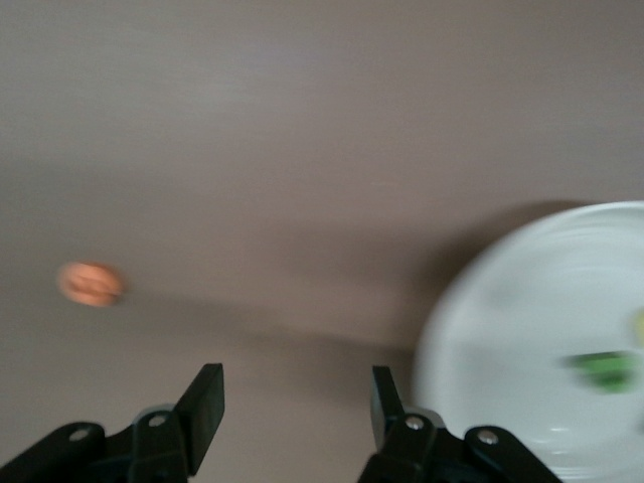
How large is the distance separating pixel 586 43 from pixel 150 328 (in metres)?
0.296

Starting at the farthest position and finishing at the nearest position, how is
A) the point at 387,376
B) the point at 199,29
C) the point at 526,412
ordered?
the point at 526,412, the point at 199,29, the point at 387,376

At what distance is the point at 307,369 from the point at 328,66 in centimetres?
17.9

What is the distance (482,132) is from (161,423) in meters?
0.202

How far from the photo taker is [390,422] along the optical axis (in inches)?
4.57

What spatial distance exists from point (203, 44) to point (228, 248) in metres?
0.113

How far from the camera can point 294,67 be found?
210mm

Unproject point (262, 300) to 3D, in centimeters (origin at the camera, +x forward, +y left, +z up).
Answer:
(23.6, 3.8, -3.5)

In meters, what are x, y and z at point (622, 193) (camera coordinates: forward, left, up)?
(0.216, -0.167, 0.028)

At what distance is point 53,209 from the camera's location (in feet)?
0.753

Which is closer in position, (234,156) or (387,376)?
(387,376)

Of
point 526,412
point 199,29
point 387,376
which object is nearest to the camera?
point 387,376

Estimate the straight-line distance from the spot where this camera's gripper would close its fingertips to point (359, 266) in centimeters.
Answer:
8.7

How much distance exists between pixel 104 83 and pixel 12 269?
0.129m

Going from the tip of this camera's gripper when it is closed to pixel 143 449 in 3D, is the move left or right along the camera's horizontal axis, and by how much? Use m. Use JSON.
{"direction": "left", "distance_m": 0.037}

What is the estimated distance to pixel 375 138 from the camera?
216mm

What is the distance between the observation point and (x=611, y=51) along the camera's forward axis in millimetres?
203

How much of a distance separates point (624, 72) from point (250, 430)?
30.3 centimetres

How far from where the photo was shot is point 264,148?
0.218 meters

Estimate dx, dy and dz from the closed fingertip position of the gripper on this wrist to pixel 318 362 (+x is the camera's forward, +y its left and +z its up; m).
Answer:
(0.080, -0.007, -0.015)

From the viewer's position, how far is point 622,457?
24.3 cm

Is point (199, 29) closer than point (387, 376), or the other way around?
point (387, 376)

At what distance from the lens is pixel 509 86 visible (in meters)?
0.208

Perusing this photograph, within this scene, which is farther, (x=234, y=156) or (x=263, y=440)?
(x=263, y=440)

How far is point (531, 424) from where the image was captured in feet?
0.788

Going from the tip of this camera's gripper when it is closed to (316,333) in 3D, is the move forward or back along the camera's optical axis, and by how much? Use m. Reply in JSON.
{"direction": "forward", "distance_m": 0.076}

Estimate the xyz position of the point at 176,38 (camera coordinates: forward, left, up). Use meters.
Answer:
(0.209, 0.080, 0.110)
